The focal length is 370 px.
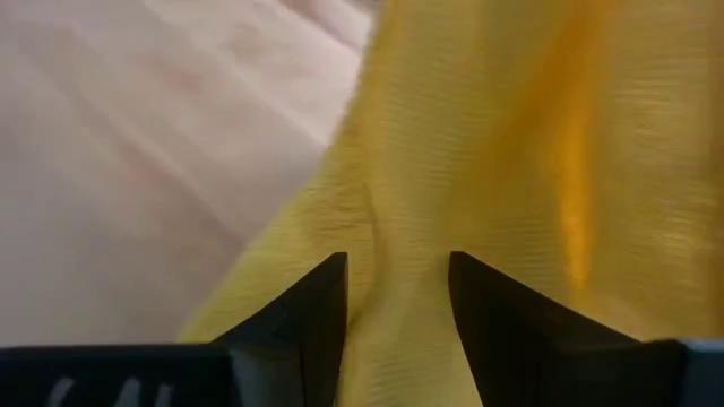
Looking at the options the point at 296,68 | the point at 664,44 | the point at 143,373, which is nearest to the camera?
the point at 143,373

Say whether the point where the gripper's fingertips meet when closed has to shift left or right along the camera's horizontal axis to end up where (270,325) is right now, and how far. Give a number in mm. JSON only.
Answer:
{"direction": "left", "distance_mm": 27}

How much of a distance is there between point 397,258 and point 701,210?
9.8 centimetres

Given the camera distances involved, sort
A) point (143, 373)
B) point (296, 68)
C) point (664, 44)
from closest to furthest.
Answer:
point (143, 373) < point (664, 44) < point (296, 68)

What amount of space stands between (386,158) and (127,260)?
81 mm

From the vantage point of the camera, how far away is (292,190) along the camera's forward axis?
0.13m

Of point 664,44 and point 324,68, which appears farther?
point 324,68

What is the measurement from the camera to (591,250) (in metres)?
0.13

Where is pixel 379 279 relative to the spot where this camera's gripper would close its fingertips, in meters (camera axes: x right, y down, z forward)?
(-0.007, 0.005, 0.007)

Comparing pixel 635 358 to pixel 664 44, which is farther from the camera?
pixel 664 44

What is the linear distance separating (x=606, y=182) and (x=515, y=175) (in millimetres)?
31

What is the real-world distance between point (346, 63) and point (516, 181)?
123mm

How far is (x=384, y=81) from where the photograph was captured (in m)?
0.12

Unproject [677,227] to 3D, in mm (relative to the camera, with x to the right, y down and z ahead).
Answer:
(100, 7, 118)

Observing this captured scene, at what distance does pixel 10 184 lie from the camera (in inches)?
4.14

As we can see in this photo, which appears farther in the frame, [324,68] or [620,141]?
[324,68]

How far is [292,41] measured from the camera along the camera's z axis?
204mm

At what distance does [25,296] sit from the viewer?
8.8cm

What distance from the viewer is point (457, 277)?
0.318 feet

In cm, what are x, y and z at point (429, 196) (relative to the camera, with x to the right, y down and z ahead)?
(2.0, -0.3, 12.1)

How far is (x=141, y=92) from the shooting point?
145mm

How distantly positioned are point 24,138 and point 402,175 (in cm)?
12.2

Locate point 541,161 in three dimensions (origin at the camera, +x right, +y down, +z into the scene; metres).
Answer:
(0.059, -0.015, 0.125)

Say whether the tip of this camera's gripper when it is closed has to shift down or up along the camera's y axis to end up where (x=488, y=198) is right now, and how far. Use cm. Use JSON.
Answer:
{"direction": "up", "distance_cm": 2.1}

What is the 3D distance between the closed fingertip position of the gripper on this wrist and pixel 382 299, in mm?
13

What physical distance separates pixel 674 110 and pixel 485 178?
0.199ft

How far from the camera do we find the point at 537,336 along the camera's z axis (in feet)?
0.20
